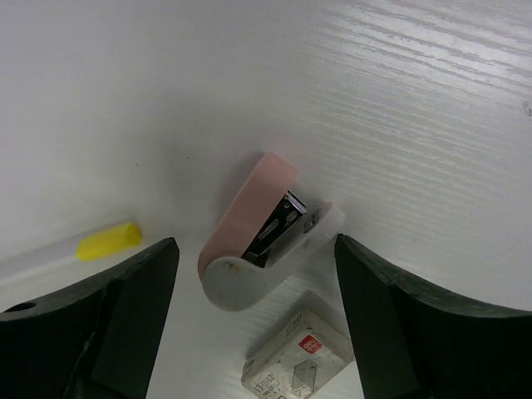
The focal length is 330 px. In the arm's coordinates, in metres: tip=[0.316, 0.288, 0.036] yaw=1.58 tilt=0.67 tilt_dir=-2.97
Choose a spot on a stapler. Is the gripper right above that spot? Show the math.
Stapler: pixel (266, 233)
Spot straight below the gripper: (256, 244)
Gap right in the image ≈ 0.006 m
Gap up in the image ≈ 0.009 m
Image right, in the arm's axes = (cos(yaw), sin(yaw)) = (cos(1.58), sin(1.58)) = (-0.009, 1.000)
Image up, in the arm's axes = (-sin(yaw), cos(yaw)) = (-1.000, -0.009)
Move = gap right × image right + gap up × image up = 0.006 × (-0.009, 1.000) + 0.009 × (-1.000, -0.009) = (-0.009, 0.006) m
Target = tip + move = (0.316, 0.288) + (-0.009, 0.006) = (0.307, 0.294) m
Distance to move = √((-0.009)² + 0.006²) = 0.011 m
Lined up (within 0.02 m)? 0.011 < 0.02, so yes
